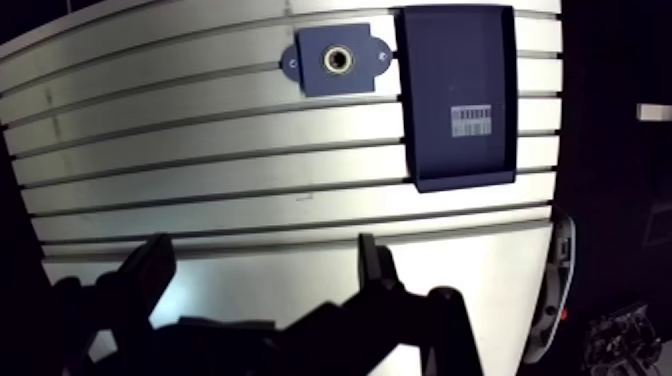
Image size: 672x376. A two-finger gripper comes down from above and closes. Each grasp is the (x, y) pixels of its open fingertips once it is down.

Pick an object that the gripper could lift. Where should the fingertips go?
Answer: [[323, 19], [330, 100]]

